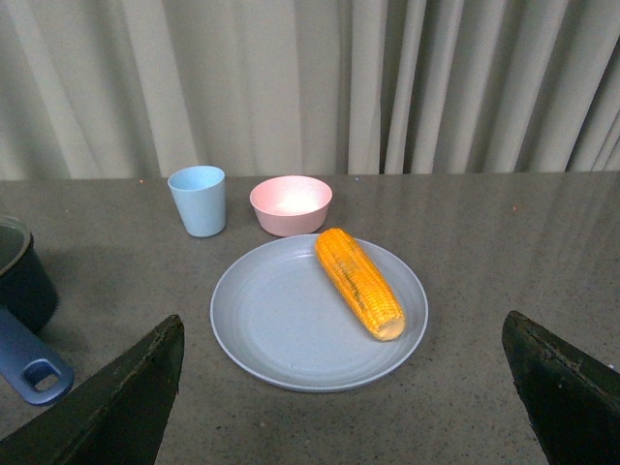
Is the spot at (466, 79) more than 40 cm from where the picture was taken? (Y/N)
Y

Estimate the real-world distance between the spot at (180, 256) and the spot at (529, 195). Use centimetres.
57.4 cm

Report the depth value at the spot at (286, 236). Use centimetres.
54.9 cm

Compute the depth difference, the spot at (180, 256) minus the spot at (419, 316). Use centimetres.
13.0 cm

